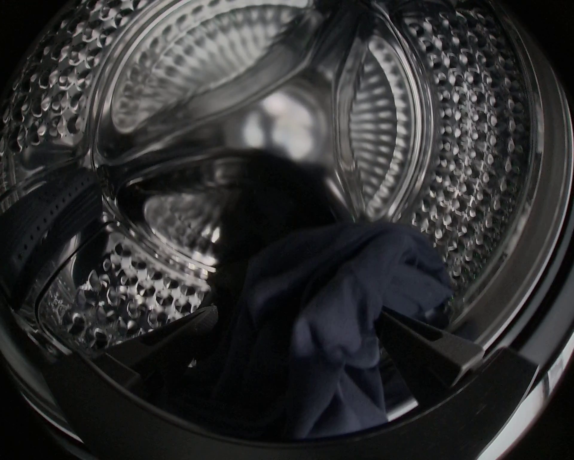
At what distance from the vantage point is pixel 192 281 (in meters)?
0.211

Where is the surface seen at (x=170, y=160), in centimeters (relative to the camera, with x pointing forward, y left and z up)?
(13.2, 12.2, 7.2)

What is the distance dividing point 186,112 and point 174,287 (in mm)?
223

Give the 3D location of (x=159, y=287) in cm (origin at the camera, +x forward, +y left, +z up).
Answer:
(17.2, 17.8, -8.1)

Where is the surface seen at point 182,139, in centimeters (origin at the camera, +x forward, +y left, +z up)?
(12.4, 10.4, 9.0)

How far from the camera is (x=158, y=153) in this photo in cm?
12.6

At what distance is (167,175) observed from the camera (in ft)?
0.467

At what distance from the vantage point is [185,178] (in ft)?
0.496

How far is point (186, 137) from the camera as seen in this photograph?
0.405 feet

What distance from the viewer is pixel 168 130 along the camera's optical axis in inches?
4.62

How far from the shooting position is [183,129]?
120 mm

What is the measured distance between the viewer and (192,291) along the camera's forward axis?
8.03 inches

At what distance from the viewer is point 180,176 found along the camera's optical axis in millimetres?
147
